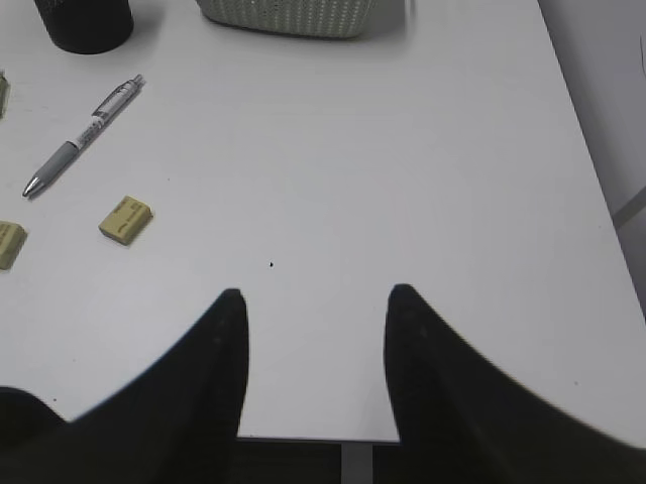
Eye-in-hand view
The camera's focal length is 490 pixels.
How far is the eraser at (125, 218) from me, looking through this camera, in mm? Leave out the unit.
353
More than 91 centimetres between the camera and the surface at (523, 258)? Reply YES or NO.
NO
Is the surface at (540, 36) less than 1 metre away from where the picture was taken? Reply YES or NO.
YES
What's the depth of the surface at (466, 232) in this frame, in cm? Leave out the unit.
38.7
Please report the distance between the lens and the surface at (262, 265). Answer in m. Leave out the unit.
0.356
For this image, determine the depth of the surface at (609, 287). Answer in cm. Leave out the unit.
37.3
